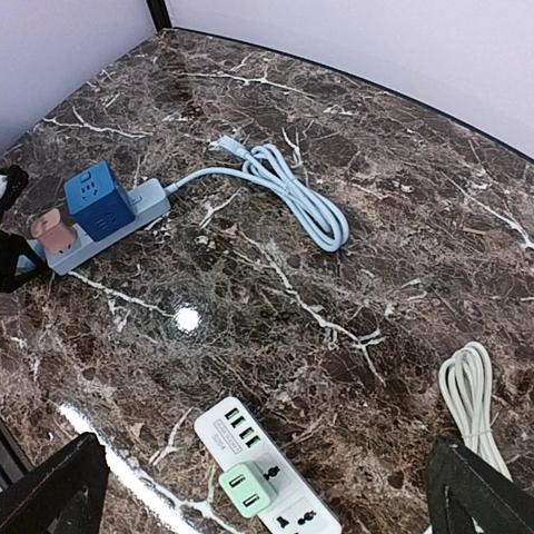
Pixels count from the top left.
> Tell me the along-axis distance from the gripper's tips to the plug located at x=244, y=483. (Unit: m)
0.094 meters
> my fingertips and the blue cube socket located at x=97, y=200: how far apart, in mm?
360 millimeters
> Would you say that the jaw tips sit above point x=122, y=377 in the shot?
No
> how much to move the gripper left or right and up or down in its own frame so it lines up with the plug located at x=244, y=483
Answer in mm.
Left: 17 millimeters / down: 161 millimeters
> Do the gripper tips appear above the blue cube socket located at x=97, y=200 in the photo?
No
